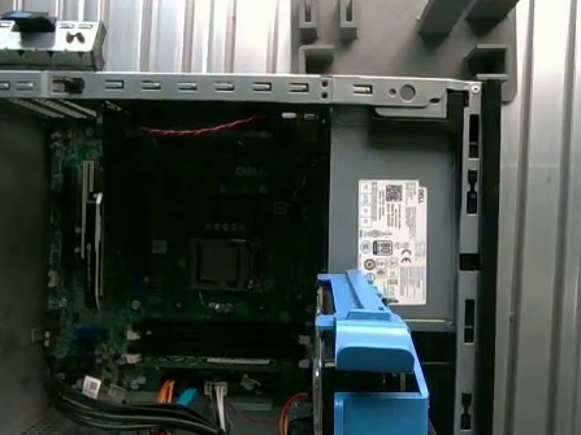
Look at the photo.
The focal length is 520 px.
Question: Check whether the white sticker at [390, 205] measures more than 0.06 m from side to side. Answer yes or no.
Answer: No

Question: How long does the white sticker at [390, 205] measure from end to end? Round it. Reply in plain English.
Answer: Probably 0.07 m.

